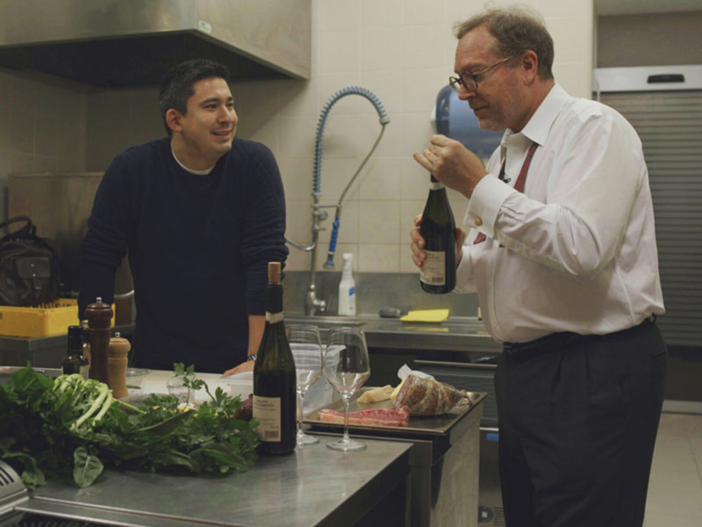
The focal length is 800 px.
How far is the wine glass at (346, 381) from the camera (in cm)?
133.1
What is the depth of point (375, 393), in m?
1.662
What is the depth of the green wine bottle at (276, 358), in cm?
126.6
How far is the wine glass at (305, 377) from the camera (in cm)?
132.7
